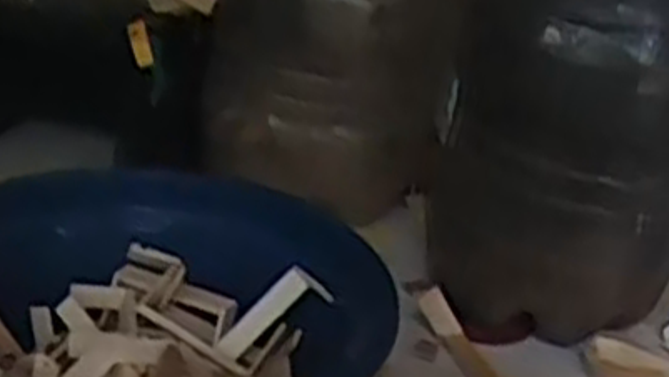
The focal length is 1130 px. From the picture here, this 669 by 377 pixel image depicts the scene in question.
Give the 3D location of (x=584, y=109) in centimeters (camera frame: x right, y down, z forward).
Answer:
(18.5, -5.8, 83.9)

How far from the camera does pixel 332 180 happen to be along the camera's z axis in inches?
42.90

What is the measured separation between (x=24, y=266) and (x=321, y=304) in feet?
0.736

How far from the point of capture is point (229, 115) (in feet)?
3.404

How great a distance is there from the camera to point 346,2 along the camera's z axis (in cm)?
97.9

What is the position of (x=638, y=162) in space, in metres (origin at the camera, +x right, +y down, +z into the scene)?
(0.252, -0.021, 0.942)

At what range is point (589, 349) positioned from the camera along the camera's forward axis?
0.965 metres

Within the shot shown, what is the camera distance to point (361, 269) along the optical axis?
2.632ft

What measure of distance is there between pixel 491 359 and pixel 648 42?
292mm

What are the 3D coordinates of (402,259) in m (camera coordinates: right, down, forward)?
(0.068, 0.071, 1.128)

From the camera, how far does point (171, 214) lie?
34.08 inches

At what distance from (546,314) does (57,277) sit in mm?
429

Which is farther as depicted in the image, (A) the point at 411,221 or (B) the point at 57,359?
(A) the point at 411,221

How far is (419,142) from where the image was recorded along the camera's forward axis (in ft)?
3.559

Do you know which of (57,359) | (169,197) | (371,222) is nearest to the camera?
(57,359)

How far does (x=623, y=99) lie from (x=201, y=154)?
0.420m

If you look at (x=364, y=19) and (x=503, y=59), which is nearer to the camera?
(x=503, y=59)

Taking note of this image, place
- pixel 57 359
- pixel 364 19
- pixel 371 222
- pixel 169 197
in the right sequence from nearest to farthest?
pixel 57 359
pixel 169 197
pixel 364 19
pixel 371 222

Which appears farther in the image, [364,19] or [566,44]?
[364,19]

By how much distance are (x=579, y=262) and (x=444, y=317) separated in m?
0.121

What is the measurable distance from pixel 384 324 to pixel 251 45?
32.1cm

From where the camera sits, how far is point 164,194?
0.863m

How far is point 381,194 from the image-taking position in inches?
42.96
